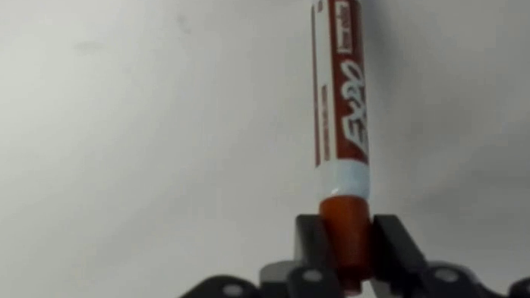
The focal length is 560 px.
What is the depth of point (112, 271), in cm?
26.3
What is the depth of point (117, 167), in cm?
24.9
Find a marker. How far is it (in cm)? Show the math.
Location: (340, 130)
Opposite edges: (315, 128), (367, 126)
Size in pixels = √((367 - 315)² + (128 - 126)²) = 52 px
Real size ≈ 1.7 cm
Depth = focal length · real size / size in pixels = 560 · 1.7 / 52 = 18.3 cm
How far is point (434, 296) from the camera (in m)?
0.121
